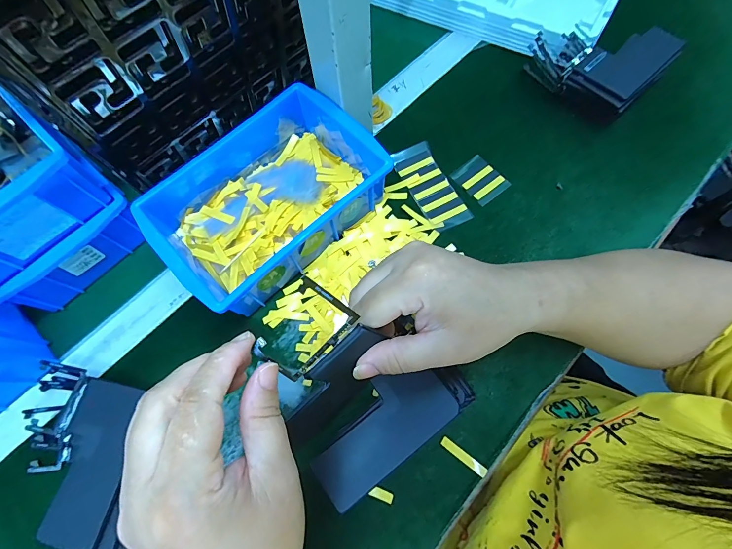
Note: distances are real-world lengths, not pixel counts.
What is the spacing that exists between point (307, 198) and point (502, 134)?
23.3 cm

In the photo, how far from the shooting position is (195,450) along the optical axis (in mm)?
131

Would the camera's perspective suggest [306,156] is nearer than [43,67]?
No

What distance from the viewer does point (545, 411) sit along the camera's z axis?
1.076 ft

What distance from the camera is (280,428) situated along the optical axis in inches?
6.35

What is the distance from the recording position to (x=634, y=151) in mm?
363

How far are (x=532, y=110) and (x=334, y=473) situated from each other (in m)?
0.422

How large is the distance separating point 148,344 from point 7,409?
0.127m

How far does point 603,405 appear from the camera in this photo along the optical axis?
0.349 metres

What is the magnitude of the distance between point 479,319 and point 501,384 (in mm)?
144

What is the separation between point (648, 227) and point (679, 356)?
159 mm

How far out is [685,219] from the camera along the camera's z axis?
3.334 feet

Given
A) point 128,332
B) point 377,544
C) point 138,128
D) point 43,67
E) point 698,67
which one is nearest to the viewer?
point 43,67

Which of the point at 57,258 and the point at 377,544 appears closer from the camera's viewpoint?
the point at 377,544

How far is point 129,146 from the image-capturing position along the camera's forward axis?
0.960 ft

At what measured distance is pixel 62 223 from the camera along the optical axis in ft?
0.948

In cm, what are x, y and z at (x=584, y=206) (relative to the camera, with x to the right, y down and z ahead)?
(22.3, -6.9, 35.2)

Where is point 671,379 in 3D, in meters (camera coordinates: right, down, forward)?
(0.249, 0.086, 0.281)

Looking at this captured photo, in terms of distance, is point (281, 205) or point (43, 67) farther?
point (281, 205)

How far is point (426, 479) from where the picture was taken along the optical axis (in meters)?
0.269

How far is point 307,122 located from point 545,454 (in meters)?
0.370

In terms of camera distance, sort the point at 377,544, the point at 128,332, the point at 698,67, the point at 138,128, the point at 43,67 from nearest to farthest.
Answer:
the point at 43,67, the point at 377,544, the point at 138,128, the point at 128,332, the point at 698,67

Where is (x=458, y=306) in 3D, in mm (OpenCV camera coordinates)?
(48, 17, 178)
